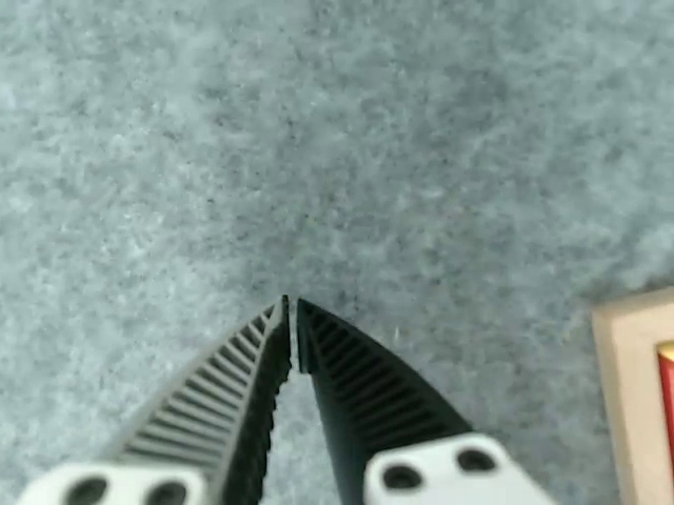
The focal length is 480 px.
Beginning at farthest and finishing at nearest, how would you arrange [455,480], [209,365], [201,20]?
[201,20] > [209,365] > [455,480]

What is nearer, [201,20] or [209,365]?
[209,365]

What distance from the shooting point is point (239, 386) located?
3.73 inches

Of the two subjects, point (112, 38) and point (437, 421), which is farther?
point (112, 38)

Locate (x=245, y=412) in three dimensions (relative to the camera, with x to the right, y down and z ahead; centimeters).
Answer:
(-1.5, 3.1, 8.9)

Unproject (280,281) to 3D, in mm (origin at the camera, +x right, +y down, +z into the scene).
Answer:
(-15, 10, 150)

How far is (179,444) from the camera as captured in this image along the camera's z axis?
0.082 metres

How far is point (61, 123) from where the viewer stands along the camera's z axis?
5.59 inches

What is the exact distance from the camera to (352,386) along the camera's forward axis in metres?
0.097

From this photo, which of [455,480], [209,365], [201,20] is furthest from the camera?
[201,20]

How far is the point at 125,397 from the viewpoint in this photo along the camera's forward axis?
0.527 ft

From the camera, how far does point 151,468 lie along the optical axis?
7.4 centimetres

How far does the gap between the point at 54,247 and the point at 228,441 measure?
0.334ft

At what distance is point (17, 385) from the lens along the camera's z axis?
16.1 centimetres

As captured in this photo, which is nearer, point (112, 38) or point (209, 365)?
point (209, 365)

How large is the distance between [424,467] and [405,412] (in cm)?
1.6

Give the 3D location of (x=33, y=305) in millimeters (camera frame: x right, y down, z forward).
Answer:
(-95, 18, 154)

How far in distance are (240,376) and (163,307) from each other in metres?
0.066

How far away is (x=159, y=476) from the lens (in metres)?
0.072

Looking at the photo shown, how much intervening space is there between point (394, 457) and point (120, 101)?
0.122 m

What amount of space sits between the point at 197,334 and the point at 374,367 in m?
0.075

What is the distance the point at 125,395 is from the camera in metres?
0.161
